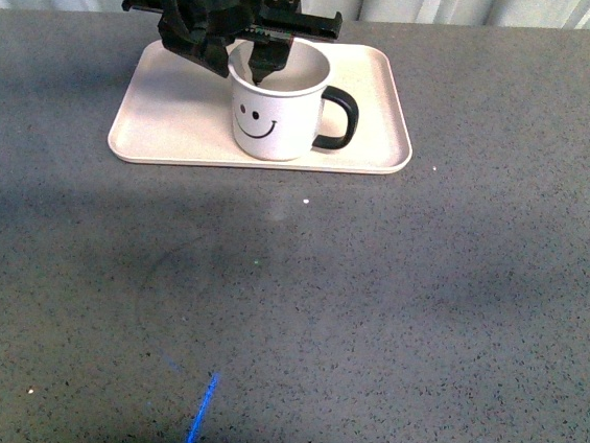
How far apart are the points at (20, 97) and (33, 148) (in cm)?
10.1
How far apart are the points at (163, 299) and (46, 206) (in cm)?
15.5
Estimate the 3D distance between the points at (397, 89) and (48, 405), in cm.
46.3
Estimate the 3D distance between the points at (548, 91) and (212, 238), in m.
0.464
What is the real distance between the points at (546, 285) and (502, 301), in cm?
4.4
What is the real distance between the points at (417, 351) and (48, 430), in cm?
26.0
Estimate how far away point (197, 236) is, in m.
0.362
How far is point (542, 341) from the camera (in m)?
0.306
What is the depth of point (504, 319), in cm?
31.8
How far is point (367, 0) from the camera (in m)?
0.605
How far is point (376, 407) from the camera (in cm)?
27.7
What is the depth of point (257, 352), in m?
0.297
